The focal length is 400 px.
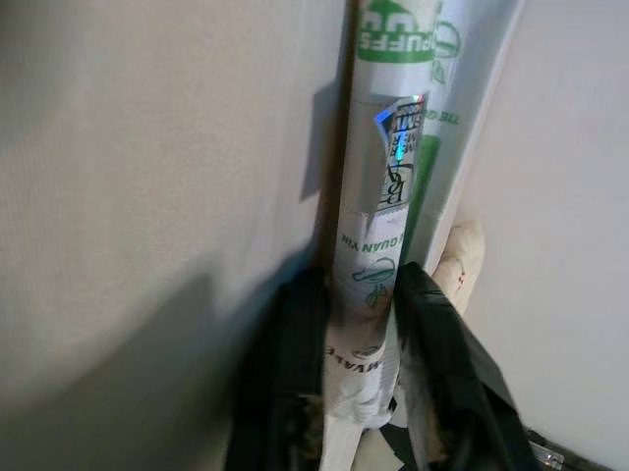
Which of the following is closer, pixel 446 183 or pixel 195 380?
pixel 195 380

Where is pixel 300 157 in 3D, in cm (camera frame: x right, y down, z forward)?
(-0.3, -1.5, 8.0)

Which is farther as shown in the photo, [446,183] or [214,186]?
[446,183]

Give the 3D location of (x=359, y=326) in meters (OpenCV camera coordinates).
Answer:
(0.011, 0.023, 0.097)

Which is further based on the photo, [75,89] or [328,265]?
[328,265]

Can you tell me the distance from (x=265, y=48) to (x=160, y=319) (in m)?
0.045

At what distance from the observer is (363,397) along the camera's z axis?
11.2 centimetres

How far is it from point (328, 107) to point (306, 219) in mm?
24

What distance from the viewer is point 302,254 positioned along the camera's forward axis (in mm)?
94

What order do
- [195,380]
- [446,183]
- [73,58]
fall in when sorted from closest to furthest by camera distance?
[73,58], [195,380], [446,183]

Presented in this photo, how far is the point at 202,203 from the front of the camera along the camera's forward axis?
62mm

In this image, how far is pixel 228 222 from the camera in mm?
68

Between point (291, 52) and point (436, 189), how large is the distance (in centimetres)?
5.5

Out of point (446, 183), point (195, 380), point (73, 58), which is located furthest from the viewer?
point (446, 183)

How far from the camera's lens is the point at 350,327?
0.098m

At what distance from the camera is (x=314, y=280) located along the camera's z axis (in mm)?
92

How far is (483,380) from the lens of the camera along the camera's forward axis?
6.8cm

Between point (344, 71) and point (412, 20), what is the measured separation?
16mm

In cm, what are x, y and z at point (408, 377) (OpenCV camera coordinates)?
(1.9, 2.9, 8.0)

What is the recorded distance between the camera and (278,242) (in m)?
0.084

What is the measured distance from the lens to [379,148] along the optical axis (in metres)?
0.076

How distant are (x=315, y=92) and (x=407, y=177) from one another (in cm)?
2.4

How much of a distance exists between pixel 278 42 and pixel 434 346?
5.8cm
